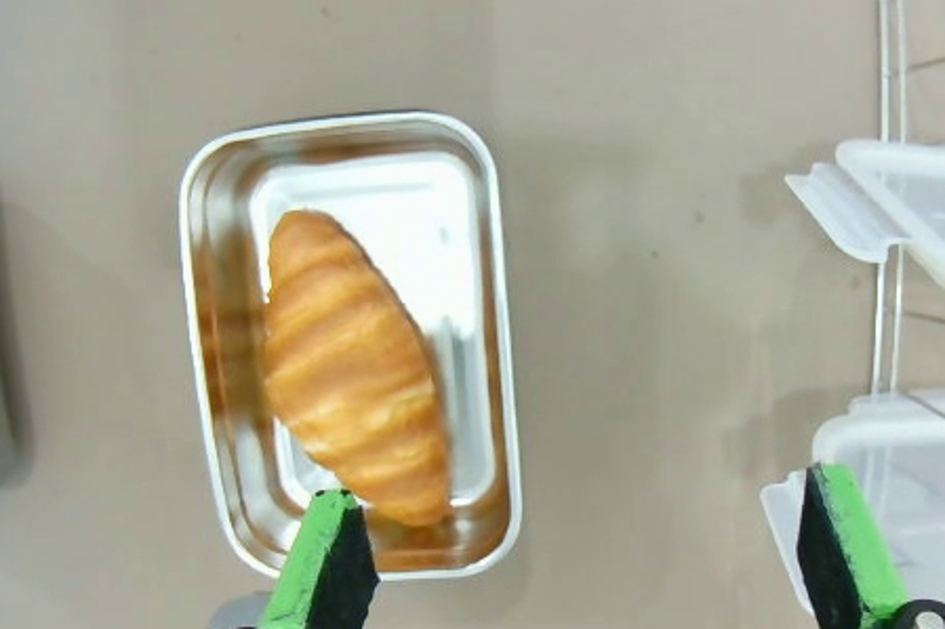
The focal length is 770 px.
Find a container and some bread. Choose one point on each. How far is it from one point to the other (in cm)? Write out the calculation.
Container: pixel (405, 177), depth ≈ 32.7 cm
Bread: pixel (352, 388), depth ≈ 29.6 cm
Offset across the image ≈ 9.0 cm
Depth offset = 32.7 - 29.6 = 3.1 cm
Distance = √(offset across the image² + depth offset²) = √(9.0² + 3.1²) = 9.5 cm
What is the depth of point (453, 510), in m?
0.352
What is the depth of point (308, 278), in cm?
30.1
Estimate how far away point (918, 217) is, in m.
0.223
